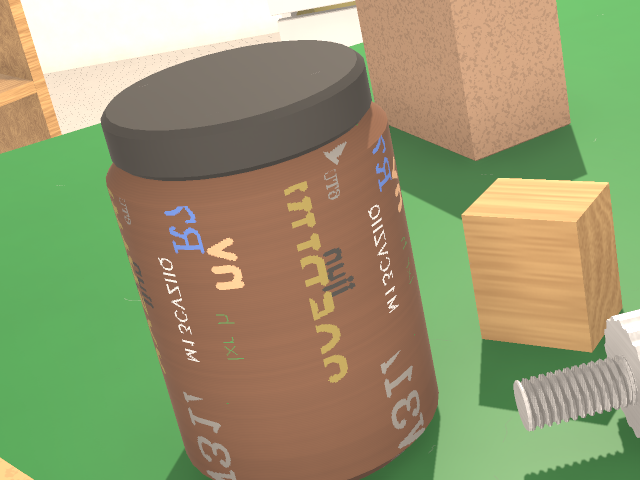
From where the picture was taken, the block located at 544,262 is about 396 millimeters away.
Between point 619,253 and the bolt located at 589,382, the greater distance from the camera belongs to point 619,253.
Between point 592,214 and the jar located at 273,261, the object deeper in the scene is point 592,214.
